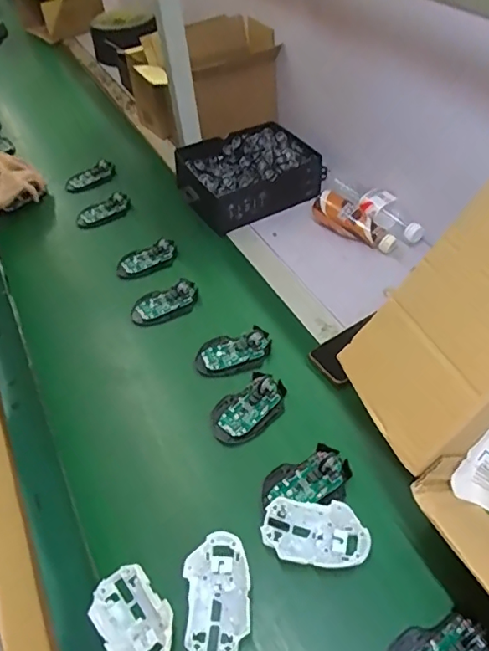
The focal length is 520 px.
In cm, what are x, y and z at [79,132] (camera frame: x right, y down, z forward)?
(-45.7, -53.3, 144.1)

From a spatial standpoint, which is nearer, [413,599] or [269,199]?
[413,599]

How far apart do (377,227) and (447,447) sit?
513 mm

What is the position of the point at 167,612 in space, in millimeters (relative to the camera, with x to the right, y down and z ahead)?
(-76, 285, 518)

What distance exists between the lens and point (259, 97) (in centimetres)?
124.2

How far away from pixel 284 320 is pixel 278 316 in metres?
0.012

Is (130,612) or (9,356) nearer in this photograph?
(130,612)

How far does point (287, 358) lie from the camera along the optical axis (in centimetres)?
76.2

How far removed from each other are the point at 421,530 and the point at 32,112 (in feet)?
4.886

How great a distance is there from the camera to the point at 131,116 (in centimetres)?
133.7

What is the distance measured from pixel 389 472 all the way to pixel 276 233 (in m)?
0.503

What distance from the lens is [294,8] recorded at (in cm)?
99.5

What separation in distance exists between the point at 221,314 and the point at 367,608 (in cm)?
45.8

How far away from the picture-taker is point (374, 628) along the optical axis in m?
0.523

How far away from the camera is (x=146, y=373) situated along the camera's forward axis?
0.784m

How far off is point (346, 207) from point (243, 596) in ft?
2.108

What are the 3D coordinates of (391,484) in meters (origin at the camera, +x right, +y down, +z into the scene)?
(0.171, 0.186, 0.609)

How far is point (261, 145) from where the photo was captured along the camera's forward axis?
3.381ft

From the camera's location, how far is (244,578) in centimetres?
54.4

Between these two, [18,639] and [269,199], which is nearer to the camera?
[18,639]

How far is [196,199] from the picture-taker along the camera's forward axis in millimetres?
961

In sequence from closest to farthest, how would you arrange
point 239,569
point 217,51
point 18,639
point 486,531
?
1. point 486,531
2. point 239,569
3. point 18,639
4. point 217,51

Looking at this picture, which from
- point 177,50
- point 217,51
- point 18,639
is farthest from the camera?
point 217,51
